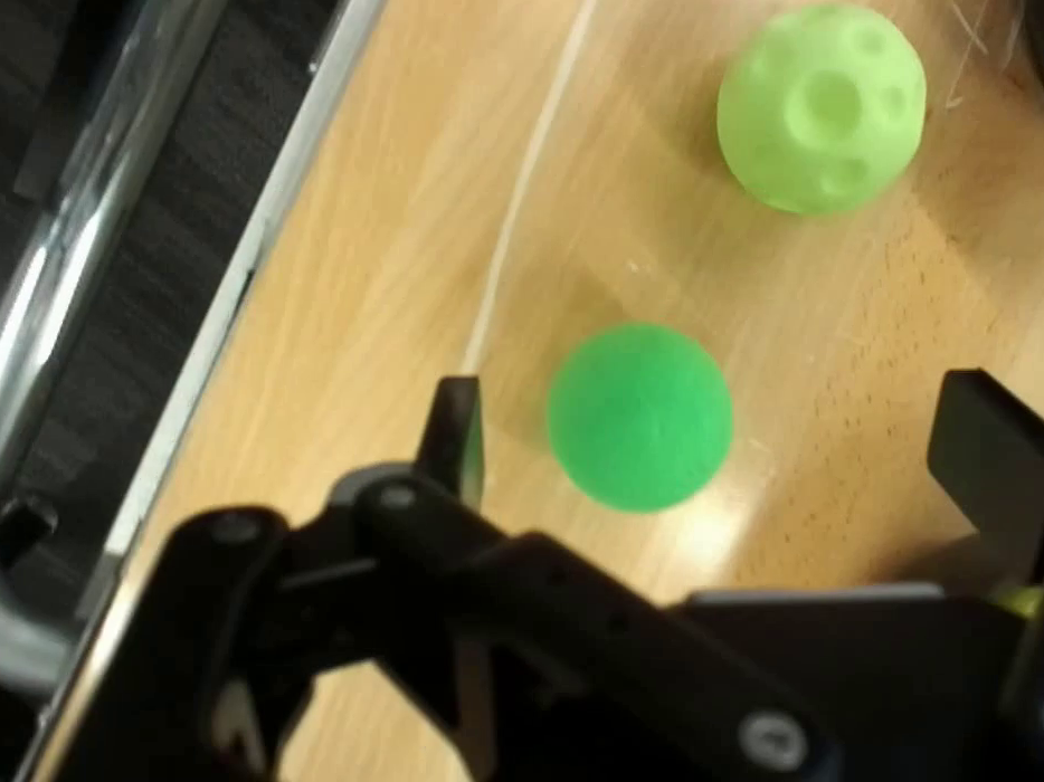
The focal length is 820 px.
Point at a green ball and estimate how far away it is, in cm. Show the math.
Position in the image: (638, 417)
Opposite edges: (597, 334), (681, 503)
Span in the image = sqrt((681 - 597)^2 + (503 - 334)^2) = 189 px
Physical span ≈ 5.6 cm
Distance from the camera = focal length * physical span / span in the image = 820 * 5.6 / 189 = 24.3 cm
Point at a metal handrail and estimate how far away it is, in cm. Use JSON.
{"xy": [56, 314], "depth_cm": 24.8}
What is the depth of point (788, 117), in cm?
22.7
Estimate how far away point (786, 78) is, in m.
0.23
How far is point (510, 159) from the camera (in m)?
0.27
